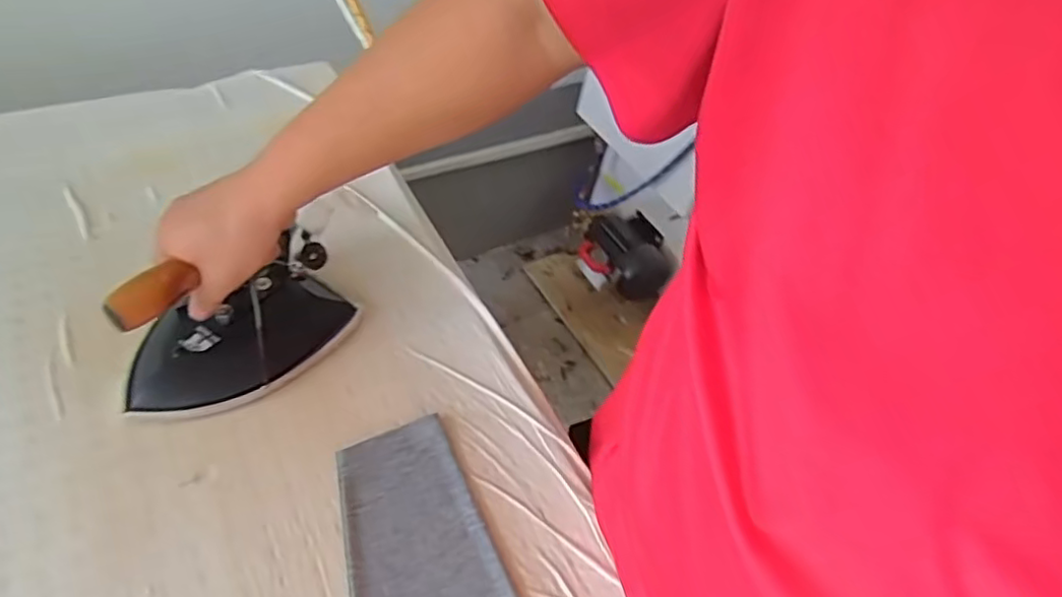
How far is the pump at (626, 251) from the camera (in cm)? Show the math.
Edge pixels: (578, 260), (674, 260)
True size ≈ 21.6 cm
Size in the image = 674 - 578 = 96 px
Focal length ≈ 660 px
Distance = focal length * true size / size in the image = 660 * 21.6 / 96 = 148.5 cm
